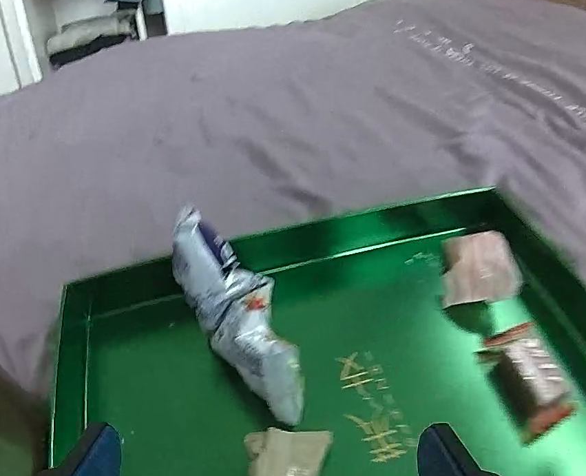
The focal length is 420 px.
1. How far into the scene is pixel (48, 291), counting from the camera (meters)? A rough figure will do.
0.27
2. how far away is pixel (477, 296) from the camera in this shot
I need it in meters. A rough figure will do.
0.24
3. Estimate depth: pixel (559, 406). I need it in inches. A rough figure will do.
7
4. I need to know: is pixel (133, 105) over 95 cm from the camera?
no
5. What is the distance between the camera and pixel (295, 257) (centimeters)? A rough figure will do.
27
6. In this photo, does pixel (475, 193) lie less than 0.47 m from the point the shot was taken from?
yes
